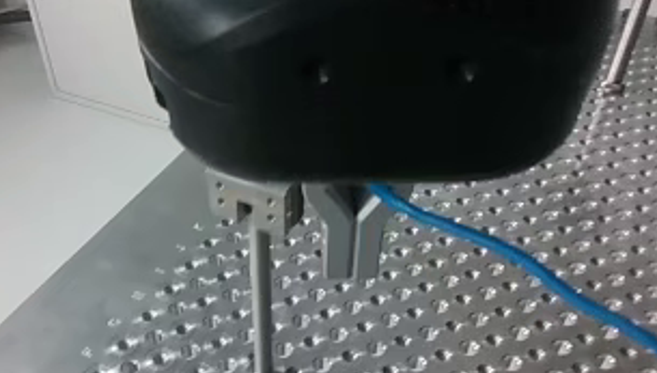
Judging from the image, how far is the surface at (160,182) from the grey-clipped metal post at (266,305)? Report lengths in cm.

Around 17.7 cm

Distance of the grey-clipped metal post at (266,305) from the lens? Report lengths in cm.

Around 26.0 cm

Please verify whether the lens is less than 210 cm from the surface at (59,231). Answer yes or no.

Yes

